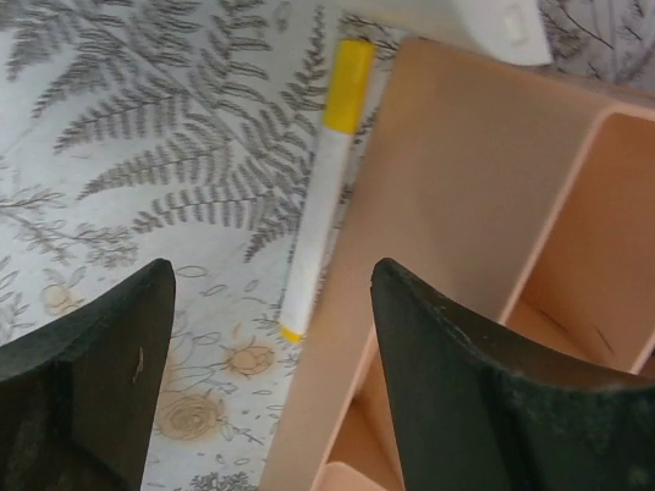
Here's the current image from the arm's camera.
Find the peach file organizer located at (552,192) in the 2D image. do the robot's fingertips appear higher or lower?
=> lower
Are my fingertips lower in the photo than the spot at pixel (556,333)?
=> no
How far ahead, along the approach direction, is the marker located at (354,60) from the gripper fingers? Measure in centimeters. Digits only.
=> 6.8
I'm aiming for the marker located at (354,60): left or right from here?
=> right
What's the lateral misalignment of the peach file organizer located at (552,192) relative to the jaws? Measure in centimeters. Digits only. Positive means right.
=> +6.4
